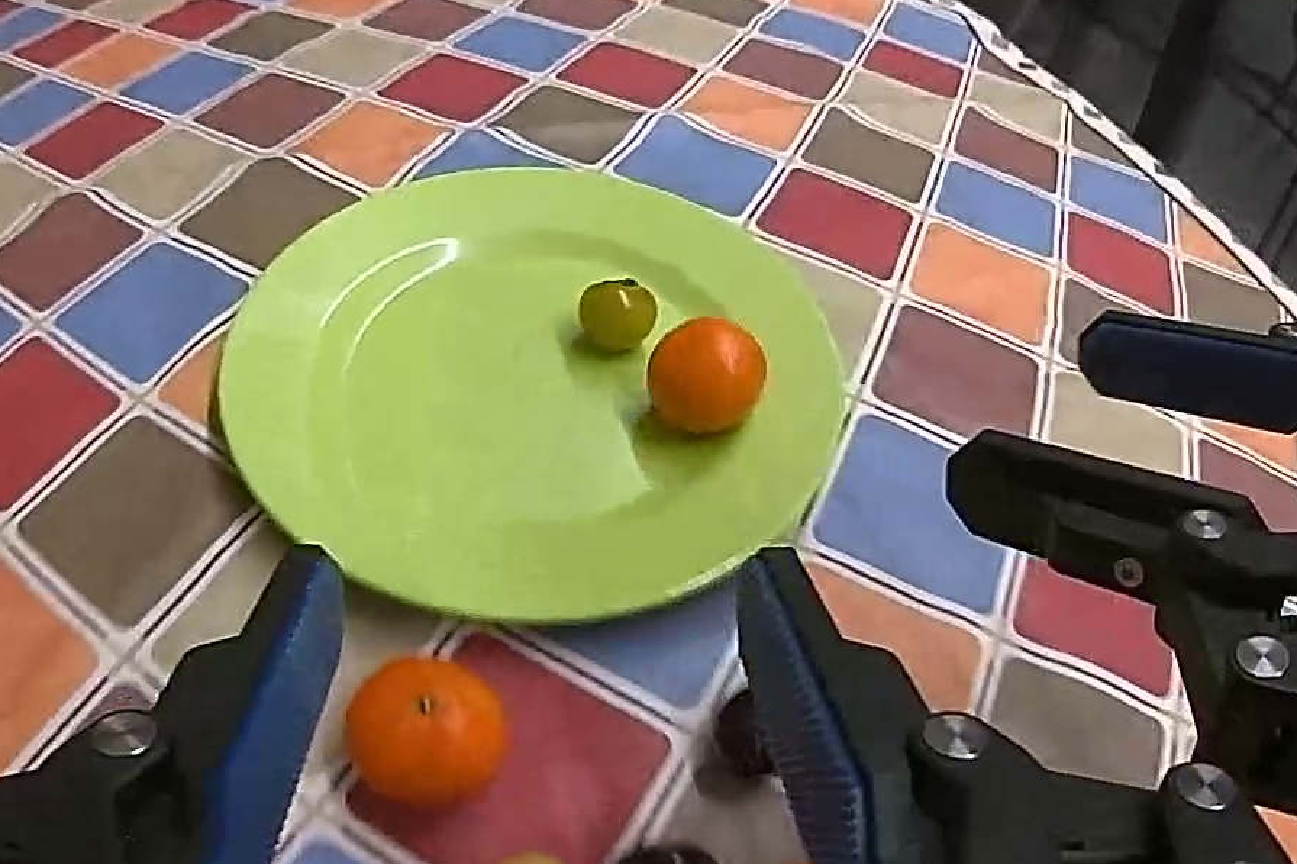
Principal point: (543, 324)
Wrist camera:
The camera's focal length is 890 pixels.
<question>Using a camera-centered coordinate system with x right, y down, z forward, where is the tangerine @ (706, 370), in millimeters?</question>
<answer>[54, 10, 285]</answer>
